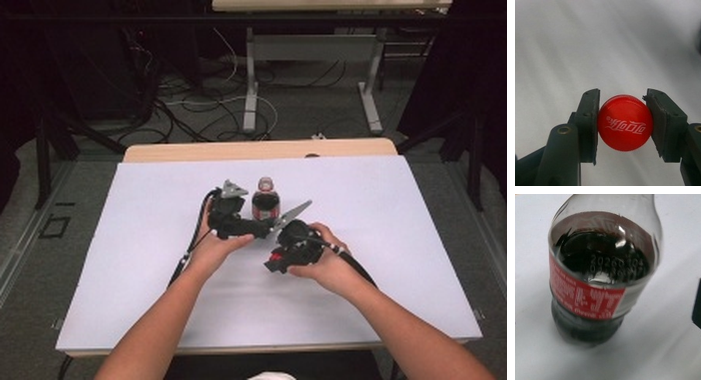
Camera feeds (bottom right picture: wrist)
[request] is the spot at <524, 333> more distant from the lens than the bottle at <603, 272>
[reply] yes
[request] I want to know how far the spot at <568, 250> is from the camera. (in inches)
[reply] 4.4 in
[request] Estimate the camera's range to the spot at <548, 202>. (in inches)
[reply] 11.1 in
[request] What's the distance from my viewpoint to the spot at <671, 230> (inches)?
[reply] 11.9 in
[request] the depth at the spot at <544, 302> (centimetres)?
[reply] 18.5 cm
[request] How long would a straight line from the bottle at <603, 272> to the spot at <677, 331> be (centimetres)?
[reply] 12.6 cm
